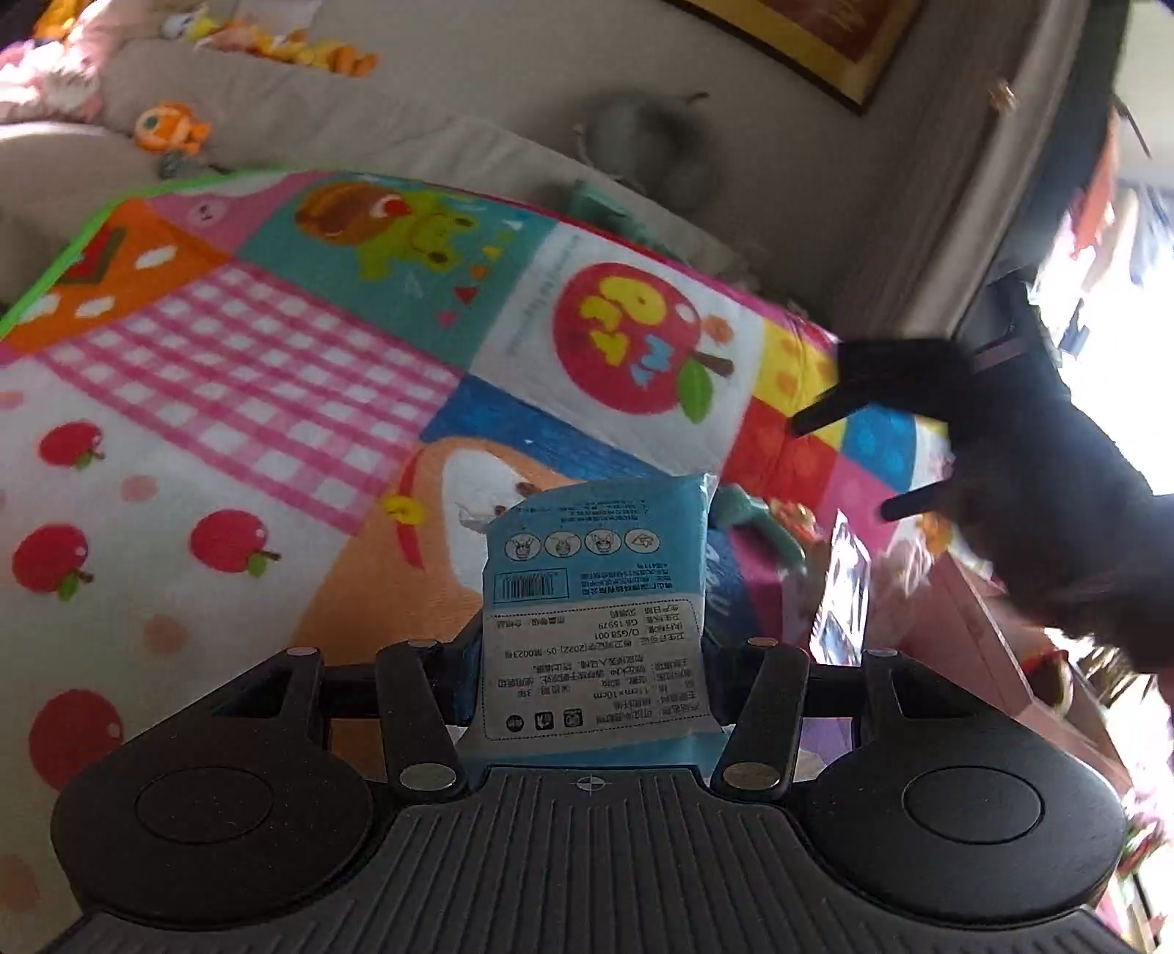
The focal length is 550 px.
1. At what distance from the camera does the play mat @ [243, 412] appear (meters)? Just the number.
0.210
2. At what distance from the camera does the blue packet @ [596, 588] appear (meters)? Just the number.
0.120
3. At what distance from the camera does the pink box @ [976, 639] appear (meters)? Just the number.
0.281
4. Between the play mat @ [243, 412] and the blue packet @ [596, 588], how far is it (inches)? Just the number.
7.4
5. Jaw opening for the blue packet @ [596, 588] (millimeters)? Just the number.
48
